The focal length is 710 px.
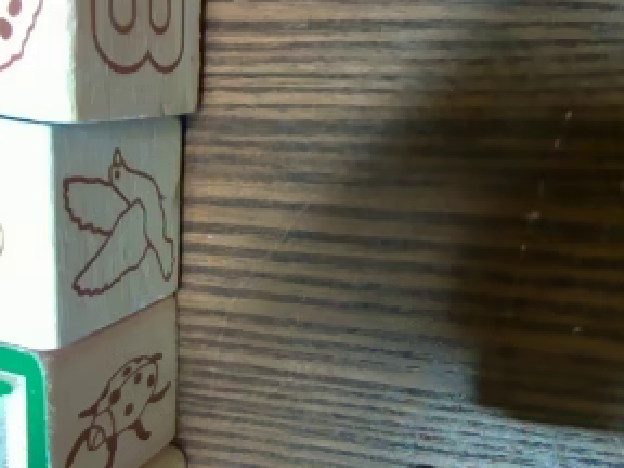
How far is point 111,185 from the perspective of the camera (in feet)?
0.345

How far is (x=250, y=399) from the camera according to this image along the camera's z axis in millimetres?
126

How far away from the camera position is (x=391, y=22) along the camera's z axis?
0.101 m

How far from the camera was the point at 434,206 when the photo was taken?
0.342 feet

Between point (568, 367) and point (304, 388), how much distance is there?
4.4cm

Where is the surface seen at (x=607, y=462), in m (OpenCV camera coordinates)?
(0.045, 0.035, 0.101)

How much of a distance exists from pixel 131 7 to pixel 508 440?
0.272 feet

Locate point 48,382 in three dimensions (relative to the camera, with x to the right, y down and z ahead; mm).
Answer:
(-35, 20, 102)

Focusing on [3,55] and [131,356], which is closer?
[3,55]

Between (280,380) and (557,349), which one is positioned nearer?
(557,349)

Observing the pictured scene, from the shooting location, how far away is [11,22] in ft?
0.298

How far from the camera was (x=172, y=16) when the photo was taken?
106mm

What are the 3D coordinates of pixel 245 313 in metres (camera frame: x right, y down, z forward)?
(-0.010, 0.013, 0.122)

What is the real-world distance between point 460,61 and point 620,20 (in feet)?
0.074

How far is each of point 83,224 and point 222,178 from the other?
0.025 meters

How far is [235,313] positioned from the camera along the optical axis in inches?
4.84

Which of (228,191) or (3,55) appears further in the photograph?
(228,191)

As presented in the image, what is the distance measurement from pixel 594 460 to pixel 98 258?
0.079 m

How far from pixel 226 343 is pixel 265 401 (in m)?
0.012

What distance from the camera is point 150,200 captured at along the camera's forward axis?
11.4cm

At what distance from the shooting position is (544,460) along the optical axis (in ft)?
0.346
